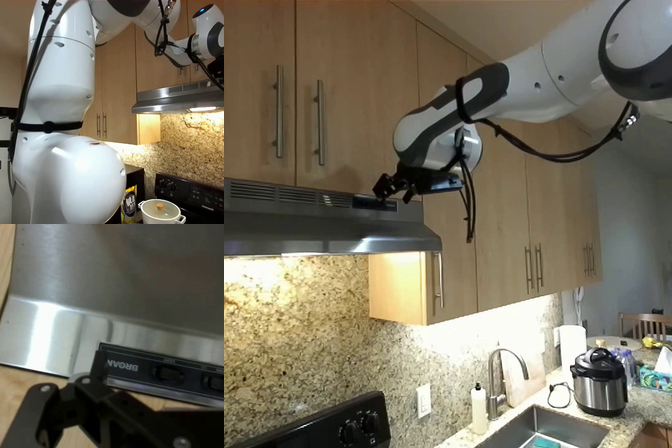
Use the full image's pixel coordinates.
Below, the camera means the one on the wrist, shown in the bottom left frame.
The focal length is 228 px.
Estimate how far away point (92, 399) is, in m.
0.100
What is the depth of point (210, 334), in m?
0.220
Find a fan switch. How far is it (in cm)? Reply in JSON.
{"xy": [219, 384], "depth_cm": 21.0}
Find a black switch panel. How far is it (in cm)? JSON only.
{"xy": [141, 368], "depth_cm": 21.1}
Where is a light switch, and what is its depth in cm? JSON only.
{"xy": [169, 373], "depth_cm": 21.1}
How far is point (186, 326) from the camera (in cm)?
21.7
